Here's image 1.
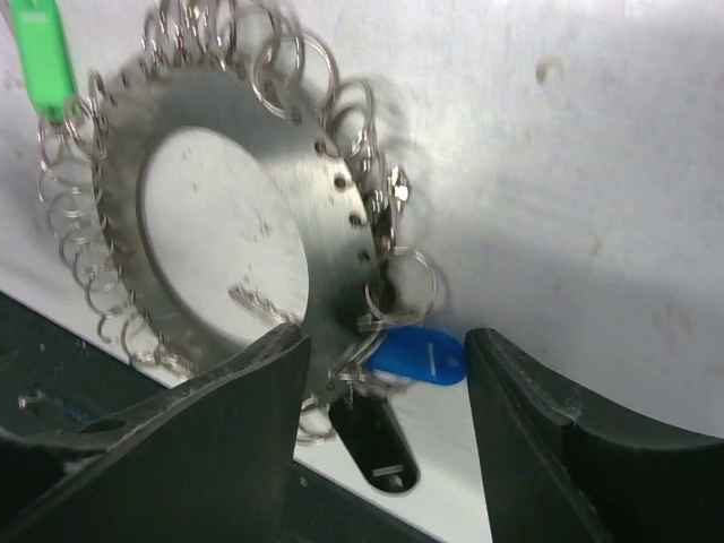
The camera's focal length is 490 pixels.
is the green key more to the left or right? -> left
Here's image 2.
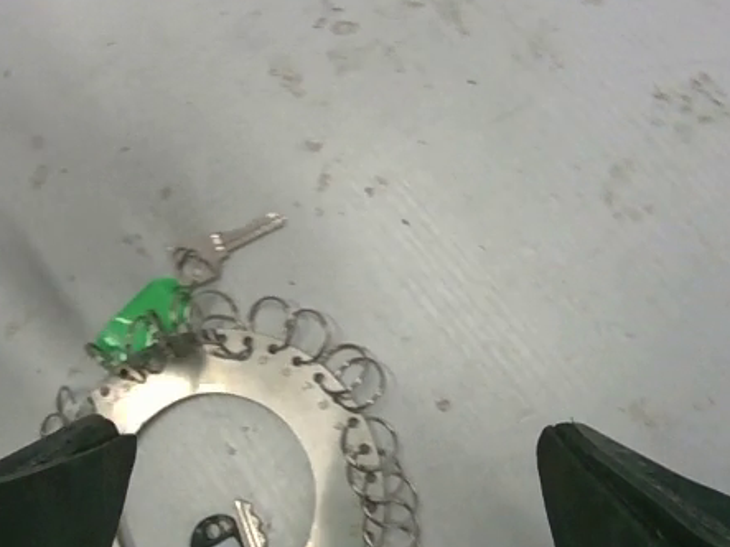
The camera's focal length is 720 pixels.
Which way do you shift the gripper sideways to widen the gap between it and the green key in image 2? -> right
